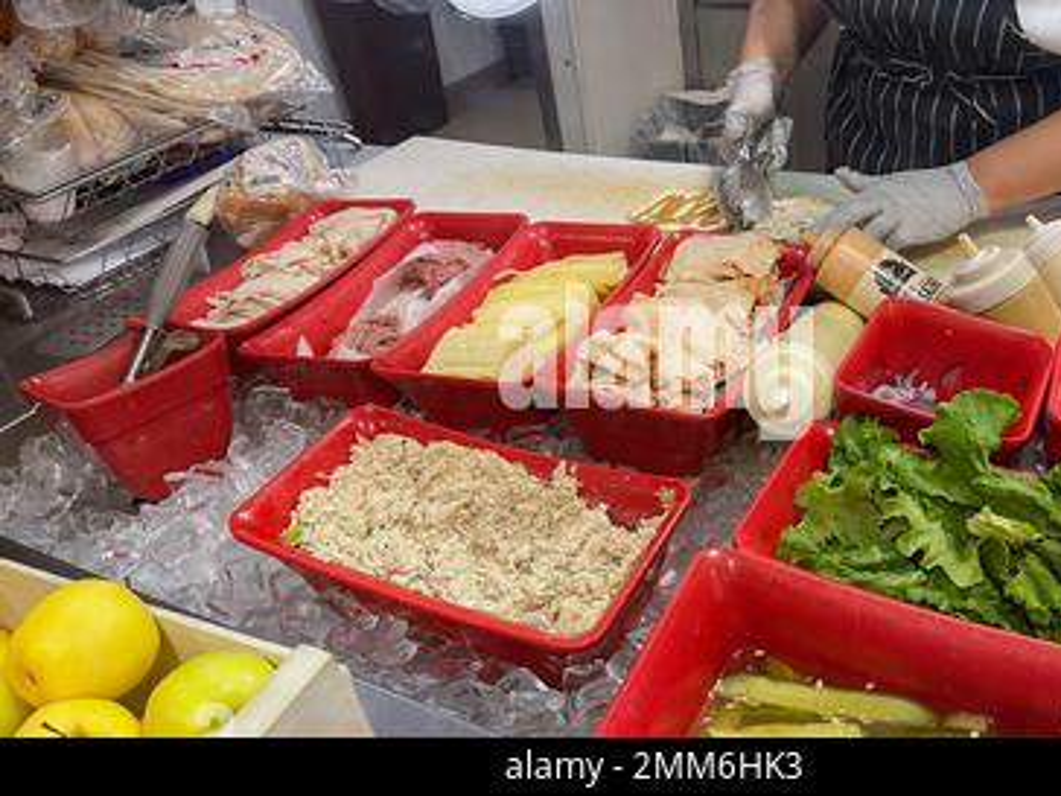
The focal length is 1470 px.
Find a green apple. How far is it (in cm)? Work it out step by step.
Location: (205, 695)
Opposite edges: (144, 727), (269, 663)
Size in pixels = √((269 - 144)² + (727 - 663)²) = 140 px
True size ≈ 7.3 cm
Distance from the camera = focal length × true size / size in pixels = 1470 × 7.3 / 140 = 76.7 cm
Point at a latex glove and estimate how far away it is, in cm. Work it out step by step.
Location: (907, 205)
Opposite edges: (820, 220), (983, 199)
Size in pixels = √((983 - 820)² + (220 - 199)²) = 164 px
True size ≈ 13.4 cm
Distance from the camera = focal length × true size / size in pixels = 1470 × 13.4 / 164 = 120.1 cm
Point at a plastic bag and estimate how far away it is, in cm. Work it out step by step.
Location: (202, 71)
Opposite edges: (48, 71), (330, 86)
Size in pixels = √((330 - 48)² + (86 - 71)²) = 282 px
True size ≈ 26.4 cm
Distance from the camera = focal length × true size / size in pixels = 1470 × 26.4 / 282 = 137.6 cm
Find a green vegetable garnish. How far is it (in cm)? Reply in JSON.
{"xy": [1024, 543], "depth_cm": 82.1}
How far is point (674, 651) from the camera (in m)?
0.801
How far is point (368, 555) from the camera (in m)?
0.903
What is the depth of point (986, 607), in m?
0.816
